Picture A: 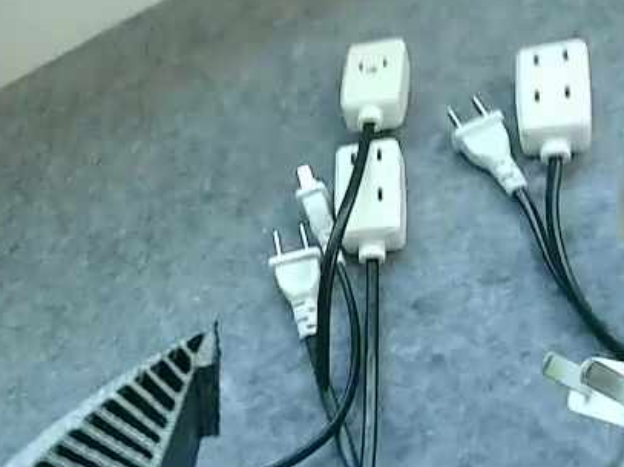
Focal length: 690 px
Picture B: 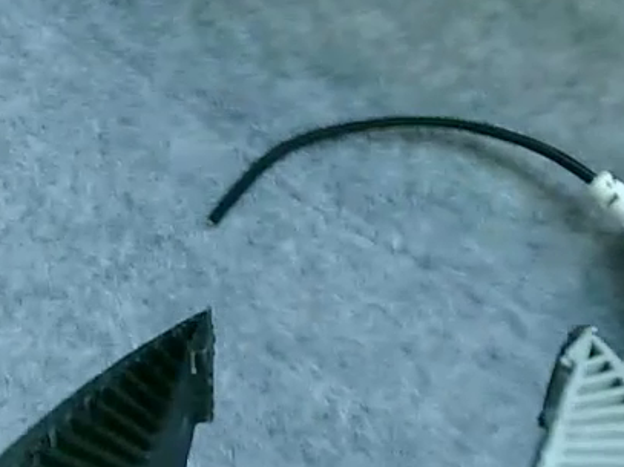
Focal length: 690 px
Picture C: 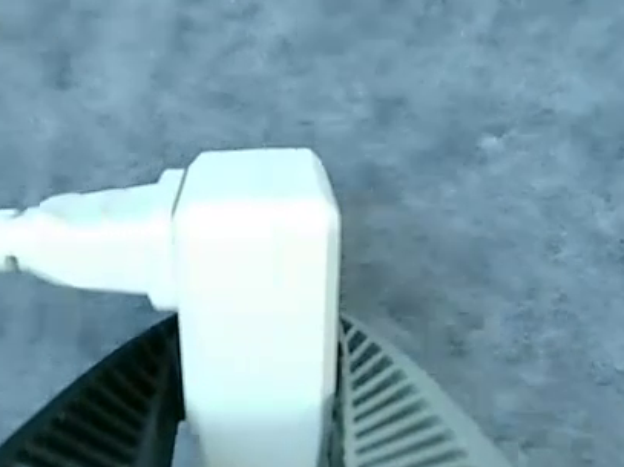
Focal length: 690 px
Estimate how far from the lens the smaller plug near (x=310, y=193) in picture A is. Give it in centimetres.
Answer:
Estimated at 31.1 cm.
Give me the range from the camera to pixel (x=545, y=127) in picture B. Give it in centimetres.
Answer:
It's 22.0 cm away.
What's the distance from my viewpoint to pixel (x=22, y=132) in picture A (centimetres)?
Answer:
About 40.3 cm from the camera.
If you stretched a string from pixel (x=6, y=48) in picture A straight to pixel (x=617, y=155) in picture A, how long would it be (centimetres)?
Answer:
Around 37.5 cm.
